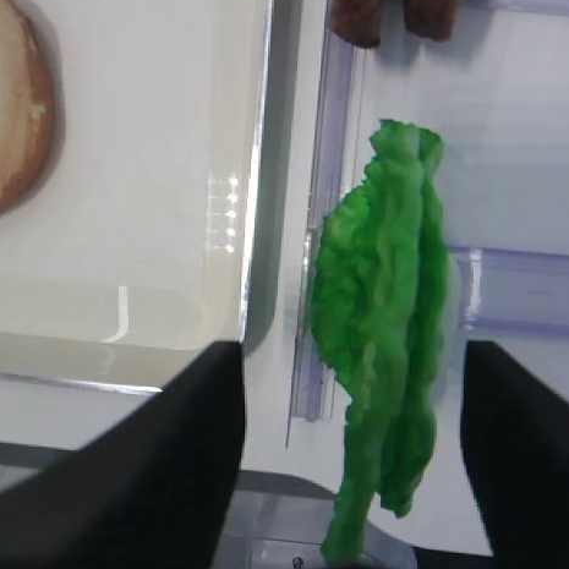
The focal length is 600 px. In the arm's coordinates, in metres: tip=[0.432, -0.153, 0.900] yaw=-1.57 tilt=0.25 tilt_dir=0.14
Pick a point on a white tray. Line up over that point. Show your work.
White tray: at (124, 257)
Going straight down, the gripper lands at: (352, 379)
Error right in the image ~ -0.096 m
Error up in the image ~ 0.008 m
Image right, in the arm's axes = (cos(yaw), sin(yaw)) = (cos(-1.57), sin(-1.57)) = (0.001, -1.000)
Image up, in the arm's axes = (-sin(yaw), cos(yaw)) = (1.000, 0.001)
Move = error right * image right + error up * image up = -0.096 * (0.001, -1.000) + 0.008 * (1.000, 0.001) = (0.008, 0.096) m
New position = tip + move = (0.432, -0.153) + (0.008, 0.096) = (0.440, -0.057) m
Length of the move = sqrt(0.008**2 + 0.096**2) = 0.096 m
Already lined up (within 0.02 m)? 0.096 >= 0.02, so no
